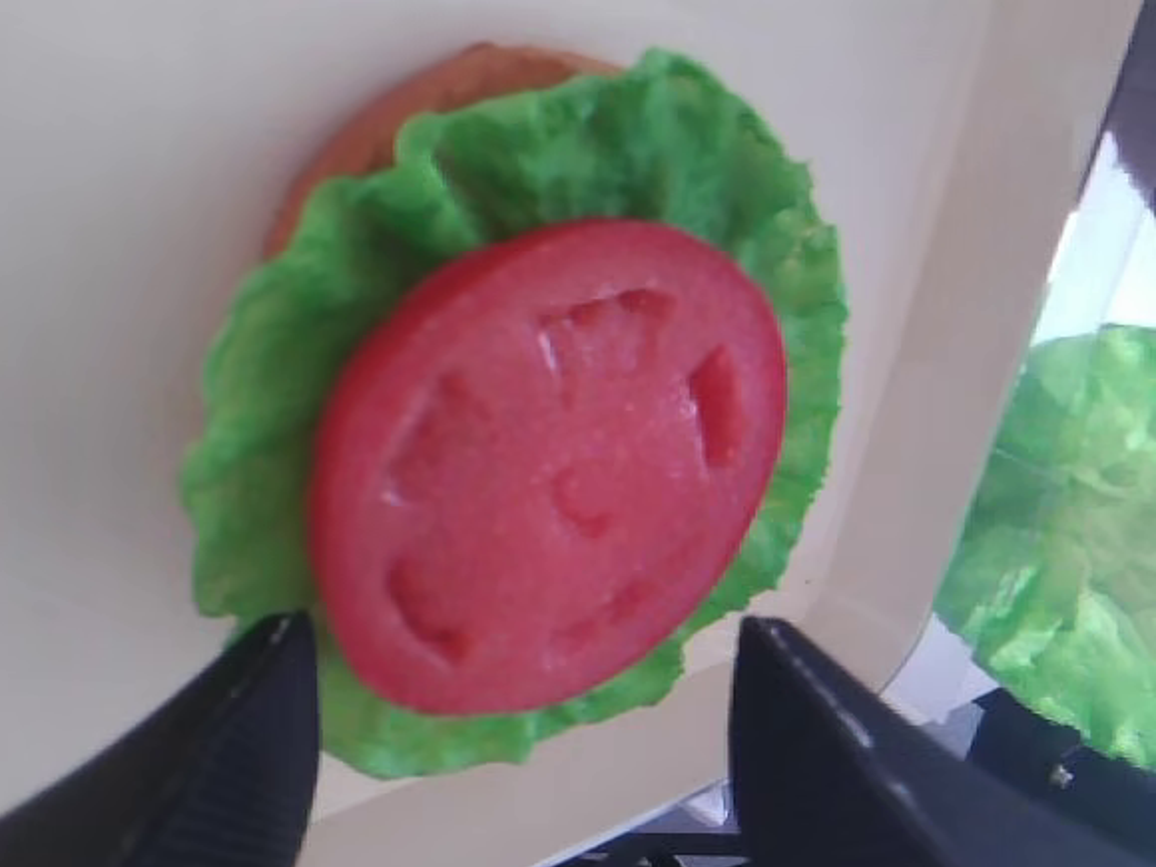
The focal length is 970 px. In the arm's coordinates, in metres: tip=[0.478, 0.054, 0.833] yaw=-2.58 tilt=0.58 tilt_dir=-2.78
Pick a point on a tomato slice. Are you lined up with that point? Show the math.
Tomato slice: at (547, 449)
Spot straight below the gripper: (450, 576)
Offset right in the picture ≈ 0.016 m
Offset up in the picture ≈ 0.016 m
Picture right, in the arm's axes = (cos(yaw), sin(yaw)) = (cos(-2.58), sin(-2.58)) = (-0.846, -0.533)
Picture up, in the arm's axes = (-sin(yaw), cos(yaw)) = (0.533, -0.846)
Move = offset right * picture right + offset up * picture up = 0.016 * (-0.846, -0.533) + 0.016 * (0.533, -0.846) = (-0.005, -0.022) m
Target = tip + move = (0.478, 0.054) + (-0.005, -0.022) = (0.473, 0.032) m
Length of the move = sqrt((-0.005)^2 + (-0.022)^2) = 0.023 m
Lined up (within 0.02 m)? 0.023 >= 0.02, so no
